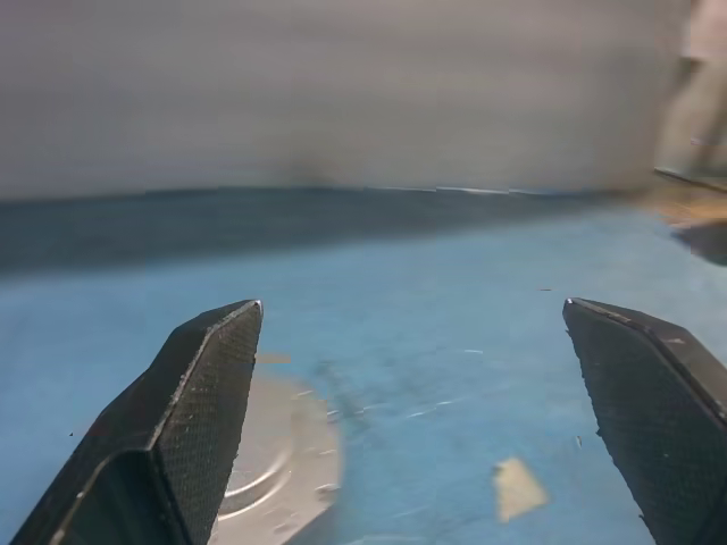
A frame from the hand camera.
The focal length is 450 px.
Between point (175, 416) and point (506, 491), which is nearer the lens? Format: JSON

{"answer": "point (175, 416)"}

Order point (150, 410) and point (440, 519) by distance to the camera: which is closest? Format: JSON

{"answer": "point (150, 410)"}

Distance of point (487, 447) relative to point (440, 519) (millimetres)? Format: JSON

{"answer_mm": 52}

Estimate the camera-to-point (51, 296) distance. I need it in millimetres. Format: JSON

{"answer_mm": 330}

